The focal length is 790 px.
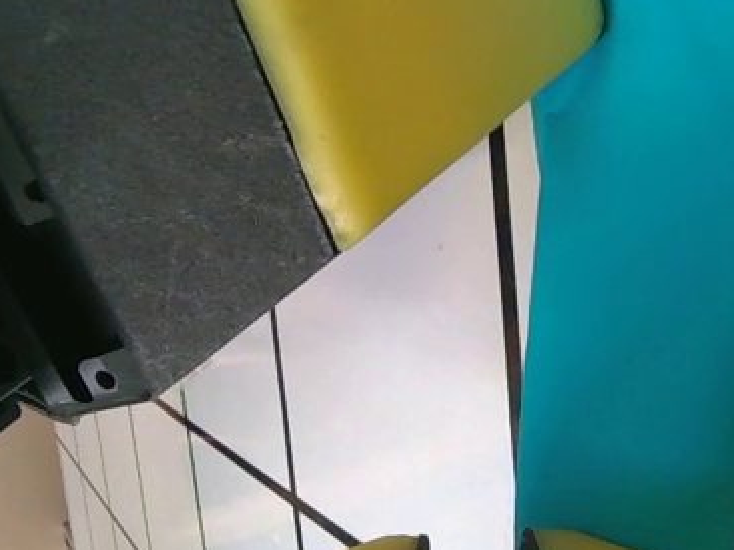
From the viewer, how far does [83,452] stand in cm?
55.2

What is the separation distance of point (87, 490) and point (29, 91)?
0.541 m

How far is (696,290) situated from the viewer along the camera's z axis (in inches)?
3.19

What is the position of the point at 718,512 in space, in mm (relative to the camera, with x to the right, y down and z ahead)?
(39, 26, 83)

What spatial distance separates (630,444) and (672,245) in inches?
1.00

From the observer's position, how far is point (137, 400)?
10.1 centimetres

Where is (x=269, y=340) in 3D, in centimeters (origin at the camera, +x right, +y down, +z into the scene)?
(-2.5, 1.7, 21.5)

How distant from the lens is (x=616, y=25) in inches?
3.42

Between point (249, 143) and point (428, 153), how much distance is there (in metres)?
0.018

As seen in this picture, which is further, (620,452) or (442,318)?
(442,318)

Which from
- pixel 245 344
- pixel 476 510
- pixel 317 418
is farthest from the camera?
pixel 245 344

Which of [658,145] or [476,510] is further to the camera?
[476,510]

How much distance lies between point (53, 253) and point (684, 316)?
7.8 cm

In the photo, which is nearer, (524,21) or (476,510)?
(524,21)

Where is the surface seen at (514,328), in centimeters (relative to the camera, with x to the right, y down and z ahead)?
(2.3, 0.8, 12.1)

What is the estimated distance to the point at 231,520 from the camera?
10.74 inches

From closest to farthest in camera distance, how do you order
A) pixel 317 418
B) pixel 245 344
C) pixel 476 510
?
1. pixel 476 510
2. pixel 317 418
3. pixel 245 344

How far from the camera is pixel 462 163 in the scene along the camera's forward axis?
0.128m

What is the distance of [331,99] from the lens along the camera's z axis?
7.5cm

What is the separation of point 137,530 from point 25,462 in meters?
0.315

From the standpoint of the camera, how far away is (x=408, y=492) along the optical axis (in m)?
0.159

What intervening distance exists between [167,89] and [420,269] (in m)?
0.074

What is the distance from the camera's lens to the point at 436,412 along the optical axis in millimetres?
146
